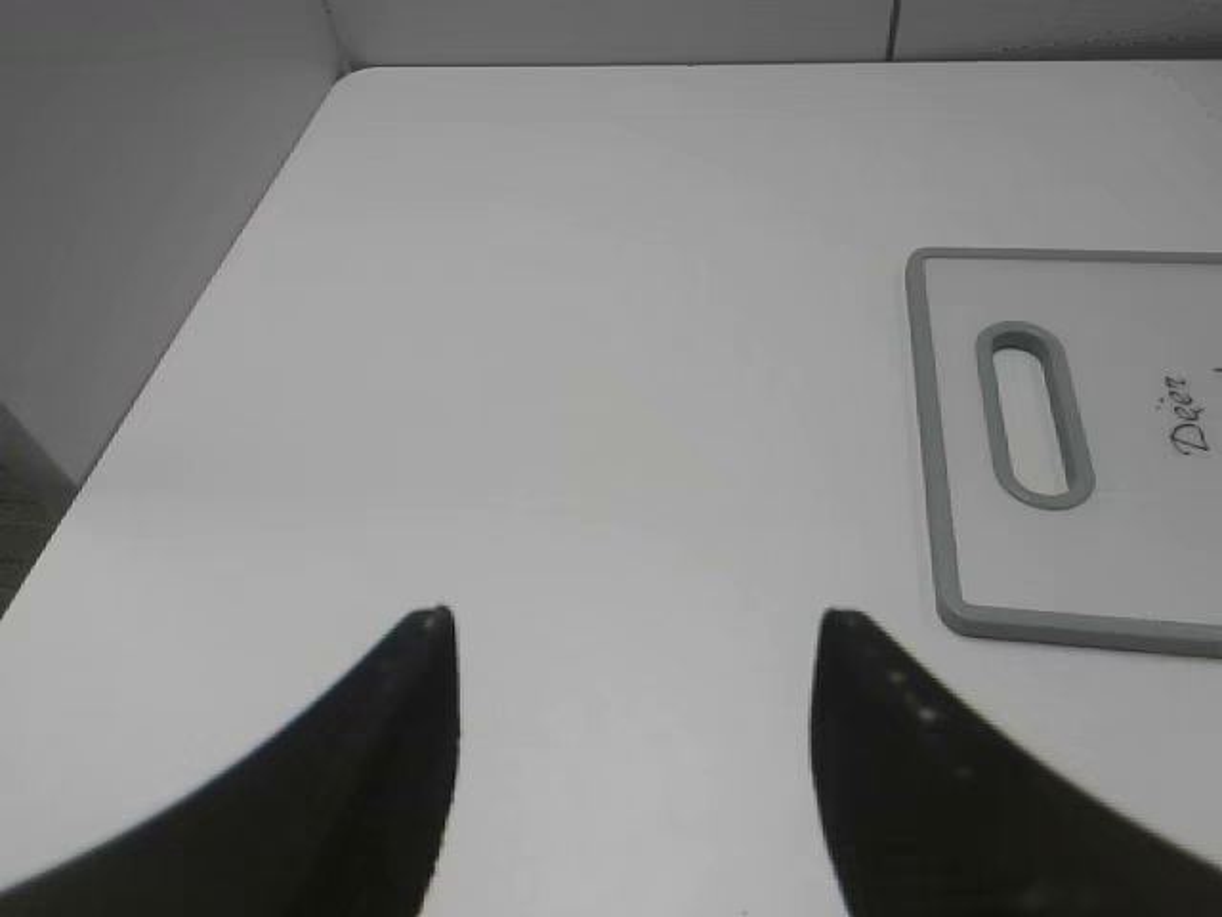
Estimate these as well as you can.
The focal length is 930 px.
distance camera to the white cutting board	38.4 centimeters.
